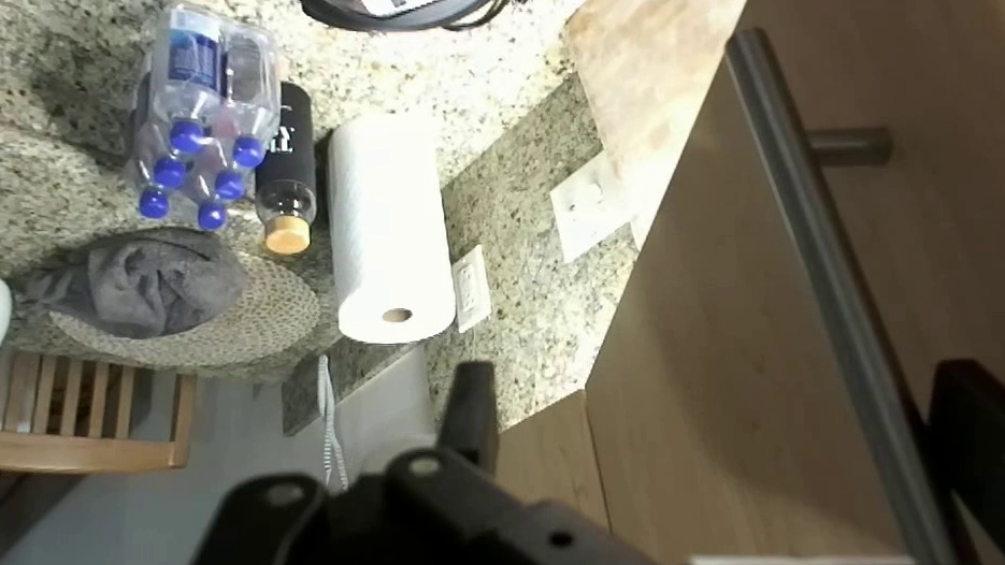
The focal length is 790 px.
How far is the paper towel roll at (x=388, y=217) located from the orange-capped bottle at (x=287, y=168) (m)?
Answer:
0.139 meters.
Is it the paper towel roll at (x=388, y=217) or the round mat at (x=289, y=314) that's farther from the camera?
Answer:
The round mat.
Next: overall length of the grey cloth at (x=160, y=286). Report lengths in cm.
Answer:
32.1 centimeters.
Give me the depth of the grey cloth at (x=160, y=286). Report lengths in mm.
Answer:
1071 millimeters.
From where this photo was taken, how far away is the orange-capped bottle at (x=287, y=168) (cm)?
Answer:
97.6 centimeters.
